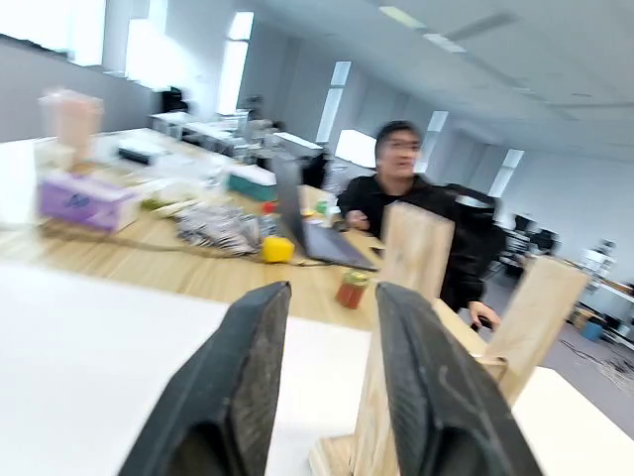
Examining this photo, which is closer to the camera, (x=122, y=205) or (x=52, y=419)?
(x=52, y=419)

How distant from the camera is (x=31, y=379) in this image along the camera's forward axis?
0.814ft

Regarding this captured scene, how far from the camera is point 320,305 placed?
0.559m

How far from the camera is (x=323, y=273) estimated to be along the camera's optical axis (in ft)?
2.296

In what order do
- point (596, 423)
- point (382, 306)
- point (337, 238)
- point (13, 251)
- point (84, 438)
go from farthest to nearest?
point (337, 238)
point (596, 423)
point (13, 251)
point (84, 438)
point (382, 306)

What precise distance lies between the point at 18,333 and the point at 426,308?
1.247 ft

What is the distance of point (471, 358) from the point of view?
0.066 metres

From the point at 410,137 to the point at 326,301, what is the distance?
82.4 cm

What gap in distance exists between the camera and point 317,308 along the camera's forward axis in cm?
54.3

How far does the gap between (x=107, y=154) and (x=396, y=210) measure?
1079mm

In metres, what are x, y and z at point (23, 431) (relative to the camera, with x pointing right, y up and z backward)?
(-0.220, -0.124, -0.212)

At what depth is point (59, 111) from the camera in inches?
25.72

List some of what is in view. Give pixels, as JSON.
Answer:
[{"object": "leg", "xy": [412, 248]}]

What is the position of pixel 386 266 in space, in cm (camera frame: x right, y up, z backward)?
(3.3, -0.3, -16.0)

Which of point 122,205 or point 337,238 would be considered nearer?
point 122,205

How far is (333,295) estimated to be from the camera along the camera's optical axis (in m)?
0.616

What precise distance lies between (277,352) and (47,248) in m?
0.516

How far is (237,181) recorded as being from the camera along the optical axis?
1.097 m
